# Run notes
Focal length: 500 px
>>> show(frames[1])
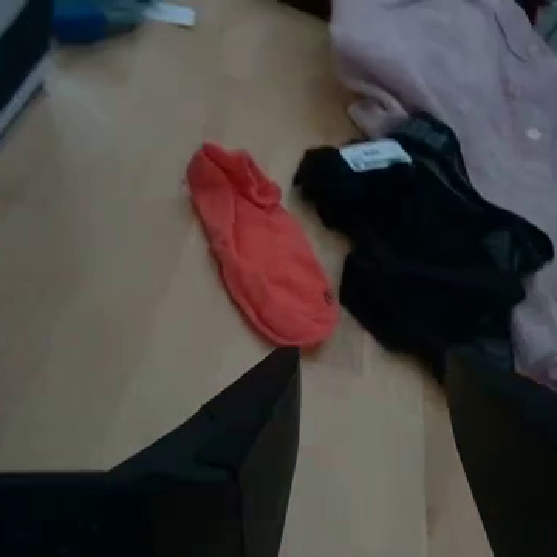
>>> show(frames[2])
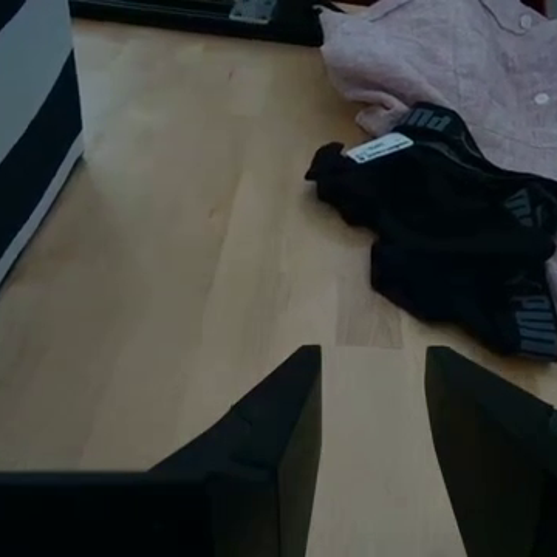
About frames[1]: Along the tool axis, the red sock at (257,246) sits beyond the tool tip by 21.5 centimetres.
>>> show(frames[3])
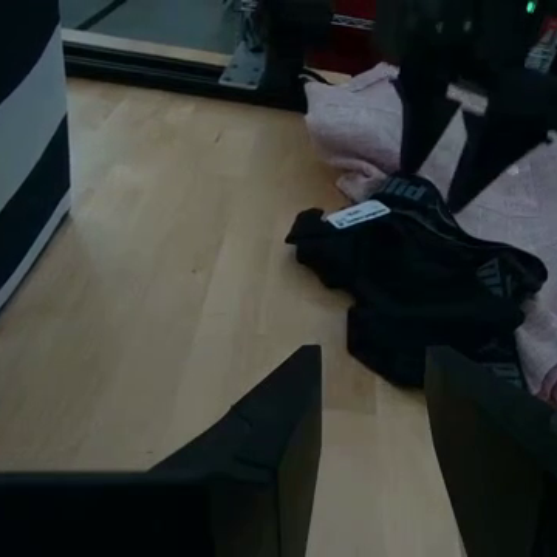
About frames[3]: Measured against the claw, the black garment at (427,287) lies right.
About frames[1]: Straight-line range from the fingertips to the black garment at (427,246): 24.8 centimetres.
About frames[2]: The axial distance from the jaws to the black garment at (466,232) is 24.3 centimetres.
